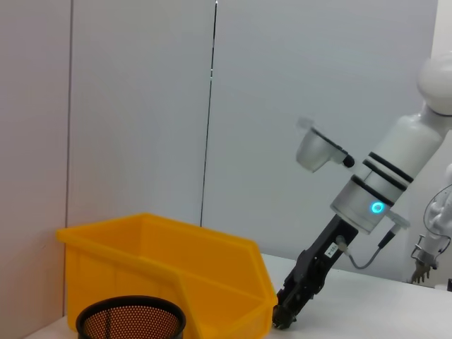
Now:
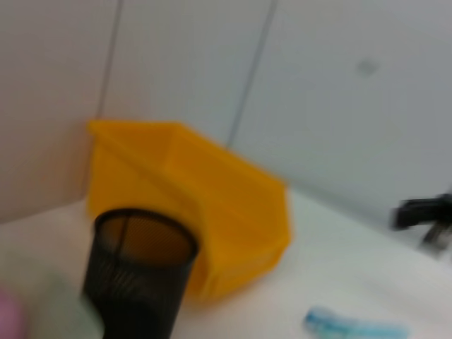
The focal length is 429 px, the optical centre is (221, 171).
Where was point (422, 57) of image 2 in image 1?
[399, 19]
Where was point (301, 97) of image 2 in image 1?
[290, 86]
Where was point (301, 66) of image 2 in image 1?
[283, 55]
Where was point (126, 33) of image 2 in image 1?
[102, 57]
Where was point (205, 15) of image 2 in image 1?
[177, 26]
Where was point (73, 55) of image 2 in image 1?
[53, 87]
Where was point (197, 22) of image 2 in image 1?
[170, 34]
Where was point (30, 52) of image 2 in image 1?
[10, 91]
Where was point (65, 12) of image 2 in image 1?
[36, 46]
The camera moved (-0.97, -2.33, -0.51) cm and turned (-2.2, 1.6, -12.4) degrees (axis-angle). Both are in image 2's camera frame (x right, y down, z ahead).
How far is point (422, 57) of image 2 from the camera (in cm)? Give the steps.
Match in image 1: (399, 19)
Lens distortion: small
Without the rotation = (399, 19) rotated by (2.2, -1.6, 12.4) degrees = (417, 43)
Disparity in y = 43 - 57 = -14 px
Pixels from centre = 43 - 171 = -128 px
Depth = (focal length · move down - pixels from centre · move ahead) / disparity = (429 · (-2.33) - (-128) · (-0.51)) / (-14) = (-999.57 - 65.28) / (-14) = -1064.85 / (-14) = 76.1 cm
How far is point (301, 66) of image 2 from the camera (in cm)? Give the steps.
Match in image 1: (283, 55)
Lens distortion: small
Without the rotation = (283, 55) rotated by (2.2, -1.6, 12.4) degrees = (297, 53)
Disparity in y = 53 - 66 = -13 px
Pixels from centre = 53 - 171 = -118 px
Depth = (focal length · move down - pixels from centre · move ahead) / disparity = (429 · (-2.33) - (-118) · (-0.51)) / (-13) = (-999.57 - 60.18) / (-13) = -1059.75 / (-13) = 81.5 cm
